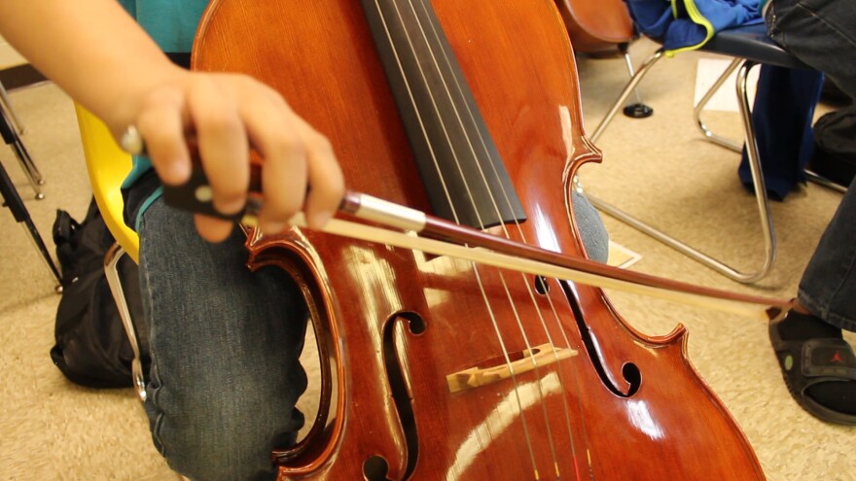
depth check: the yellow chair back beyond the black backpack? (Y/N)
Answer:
N
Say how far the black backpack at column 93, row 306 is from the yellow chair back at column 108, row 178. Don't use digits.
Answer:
Thirty-seven centimetres
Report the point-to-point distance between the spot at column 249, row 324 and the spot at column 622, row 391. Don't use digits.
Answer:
Thirty-eight centimetres
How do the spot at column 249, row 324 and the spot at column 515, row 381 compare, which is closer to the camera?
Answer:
The spot at column 515, row 381
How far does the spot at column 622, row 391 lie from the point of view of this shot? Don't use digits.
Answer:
Seventy-one centimetres
